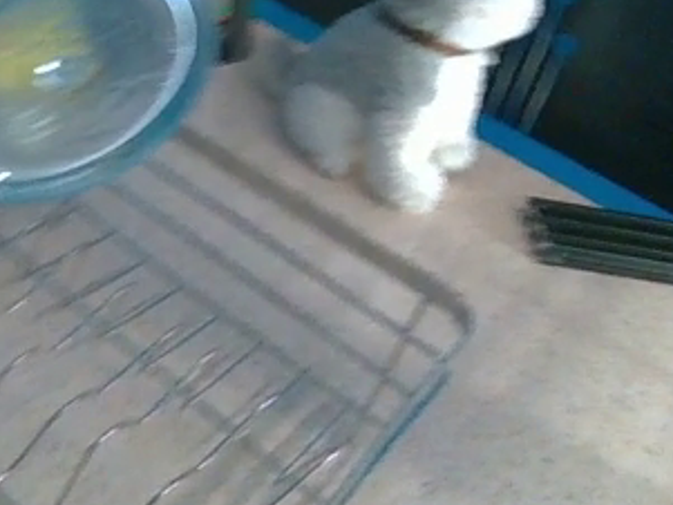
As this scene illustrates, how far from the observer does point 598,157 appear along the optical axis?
81.2 centimetres

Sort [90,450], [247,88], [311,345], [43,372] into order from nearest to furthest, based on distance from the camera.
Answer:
[90,450] → [43,372] → [311,345] → [247,88]

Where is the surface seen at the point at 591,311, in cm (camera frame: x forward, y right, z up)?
(64.5, 17.7, -4.0)

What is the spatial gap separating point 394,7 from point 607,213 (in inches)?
9.50

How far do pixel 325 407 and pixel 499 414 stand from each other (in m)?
0.108

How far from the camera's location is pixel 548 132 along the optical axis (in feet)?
2.717

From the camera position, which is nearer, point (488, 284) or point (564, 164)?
point (488, 284)

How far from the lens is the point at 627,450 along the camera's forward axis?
552 millimetres

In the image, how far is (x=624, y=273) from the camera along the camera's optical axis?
0.686m

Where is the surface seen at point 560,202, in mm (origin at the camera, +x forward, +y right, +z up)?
(712, 175, 41)

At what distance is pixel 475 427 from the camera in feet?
1.743

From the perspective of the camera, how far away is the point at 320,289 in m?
0.585

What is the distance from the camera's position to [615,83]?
0.772 m

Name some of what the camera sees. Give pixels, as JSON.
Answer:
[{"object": "rack wires", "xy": [77, 374]}]

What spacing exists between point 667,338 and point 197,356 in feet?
1.101

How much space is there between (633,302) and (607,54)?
0.230 m

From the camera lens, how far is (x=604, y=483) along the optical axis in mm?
527

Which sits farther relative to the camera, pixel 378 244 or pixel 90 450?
pixel 378 244
